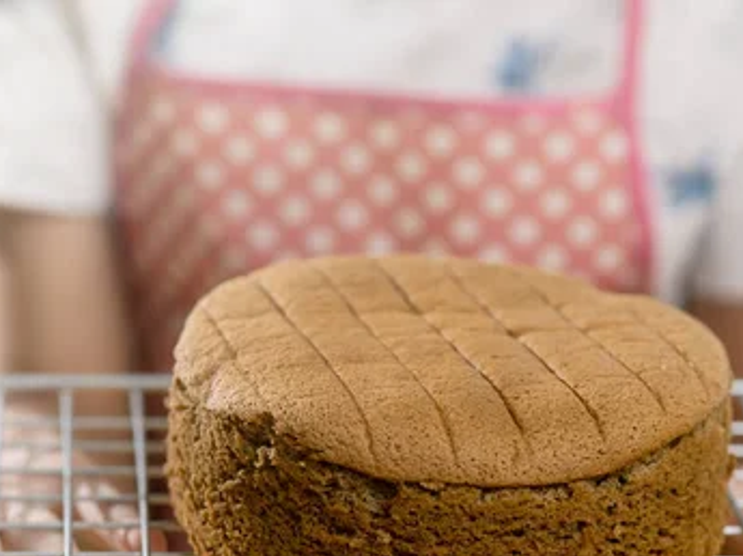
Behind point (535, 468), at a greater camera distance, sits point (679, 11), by 12.8 inches.
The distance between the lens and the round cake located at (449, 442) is 25.9 inches.
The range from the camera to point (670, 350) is 28.4 inches.
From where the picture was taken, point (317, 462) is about 26.2 inches away.
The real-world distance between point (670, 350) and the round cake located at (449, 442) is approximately 3.9 inches.
